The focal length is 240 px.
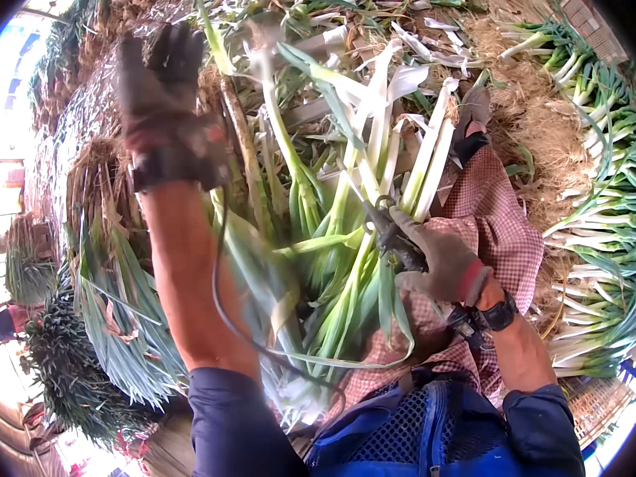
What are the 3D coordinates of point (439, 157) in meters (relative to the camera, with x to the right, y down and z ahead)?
(0.236, -0.157, 0.410)

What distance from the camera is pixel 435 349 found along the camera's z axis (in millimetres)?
366

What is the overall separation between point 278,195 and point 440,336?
0.426 m

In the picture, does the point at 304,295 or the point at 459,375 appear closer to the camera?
the point at 459,375

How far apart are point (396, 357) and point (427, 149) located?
1.263ft

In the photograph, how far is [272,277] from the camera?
462 mm

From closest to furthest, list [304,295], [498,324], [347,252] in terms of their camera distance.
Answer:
[498,324] < [347,252] < [304,295]

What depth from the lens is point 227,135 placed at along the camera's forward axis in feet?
1.607

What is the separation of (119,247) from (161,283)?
1.688 ft

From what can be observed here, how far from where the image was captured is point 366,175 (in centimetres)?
42.0

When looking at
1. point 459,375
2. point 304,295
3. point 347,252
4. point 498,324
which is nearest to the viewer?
point 498,324

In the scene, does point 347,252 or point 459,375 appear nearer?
point 459,375

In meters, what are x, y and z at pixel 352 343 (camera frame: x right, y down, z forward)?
(0.063, 0.190, 0.408)

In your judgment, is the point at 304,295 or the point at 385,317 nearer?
the point at 385,317

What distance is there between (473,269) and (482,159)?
1.452 ft

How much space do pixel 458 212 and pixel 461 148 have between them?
20.2cm

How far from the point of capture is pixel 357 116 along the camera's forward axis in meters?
0.419

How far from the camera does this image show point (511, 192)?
0.438 m

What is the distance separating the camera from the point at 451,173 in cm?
67.8

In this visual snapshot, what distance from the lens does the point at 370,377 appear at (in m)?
0.369

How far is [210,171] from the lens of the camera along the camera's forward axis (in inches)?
7.40

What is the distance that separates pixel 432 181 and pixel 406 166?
6.1 cm

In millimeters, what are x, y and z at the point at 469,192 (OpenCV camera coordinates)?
(403, -123, 549)
